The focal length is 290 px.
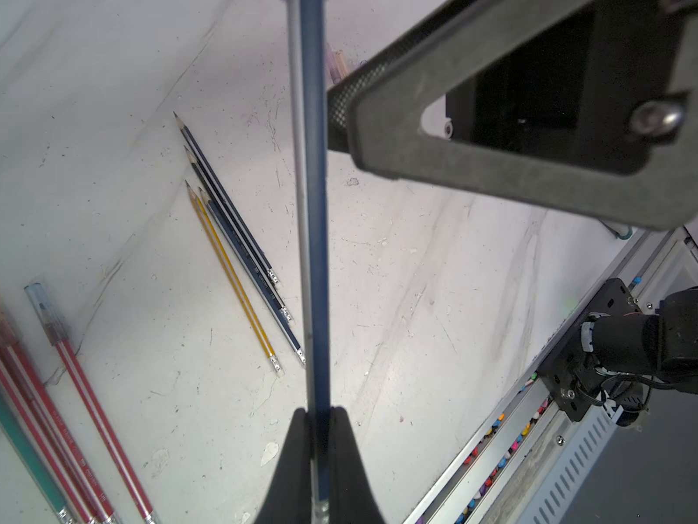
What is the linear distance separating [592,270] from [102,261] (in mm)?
589

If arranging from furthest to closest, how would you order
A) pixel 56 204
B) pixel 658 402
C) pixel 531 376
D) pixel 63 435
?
1. pixel 658 402
2. pixel 531 376
3. pixel 56 204
4. pixel 63 435

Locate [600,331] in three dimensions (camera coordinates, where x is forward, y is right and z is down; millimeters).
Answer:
(385, 299, 78)

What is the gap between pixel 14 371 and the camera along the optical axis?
0.624 feet

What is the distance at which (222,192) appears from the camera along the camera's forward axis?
26.7 cm

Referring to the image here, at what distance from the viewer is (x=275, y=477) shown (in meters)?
0.07

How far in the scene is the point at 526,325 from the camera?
0.38 m

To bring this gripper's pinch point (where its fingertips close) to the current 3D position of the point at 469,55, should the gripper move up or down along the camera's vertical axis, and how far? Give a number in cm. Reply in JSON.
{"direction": "up", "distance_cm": 8.8}

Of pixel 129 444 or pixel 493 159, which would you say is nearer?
pixel 493 159

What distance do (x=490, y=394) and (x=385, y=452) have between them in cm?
13.7

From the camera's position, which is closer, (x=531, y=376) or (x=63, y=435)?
(x=63, y=435)

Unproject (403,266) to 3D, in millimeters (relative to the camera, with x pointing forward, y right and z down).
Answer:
(332, 58, 4)

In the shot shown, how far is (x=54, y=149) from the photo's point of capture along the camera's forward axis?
0.23m

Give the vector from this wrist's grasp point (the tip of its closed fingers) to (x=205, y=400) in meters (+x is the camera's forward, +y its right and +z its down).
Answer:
(0.140, -0.112, 0.058)

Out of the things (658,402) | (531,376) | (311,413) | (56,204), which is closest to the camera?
(311,413)

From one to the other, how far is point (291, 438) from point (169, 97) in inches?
12.44

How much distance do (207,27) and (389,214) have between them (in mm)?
272

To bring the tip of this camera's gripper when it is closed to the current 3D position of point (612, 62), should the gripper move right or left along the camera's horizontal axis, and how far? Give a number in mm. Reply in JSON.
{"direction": "right", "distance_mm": 68}

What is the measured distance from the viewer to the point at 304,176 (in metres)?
0.07

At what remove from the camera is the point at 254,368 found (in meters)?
0.26

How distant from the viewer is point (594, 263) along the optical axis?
0.45 m

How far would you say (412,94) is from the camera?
6.3cm

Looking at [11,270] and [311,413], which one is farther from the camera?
[11,270]

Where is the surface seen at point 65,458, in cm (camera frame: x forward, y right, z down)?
(19.4, -20.4, 13.2)

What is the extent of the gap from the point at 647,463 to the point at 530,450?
0.19m

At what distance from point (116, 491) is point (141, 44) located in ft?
1.20

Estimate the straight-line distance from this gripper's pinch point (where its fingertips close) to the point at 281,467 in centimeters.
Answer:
2.8
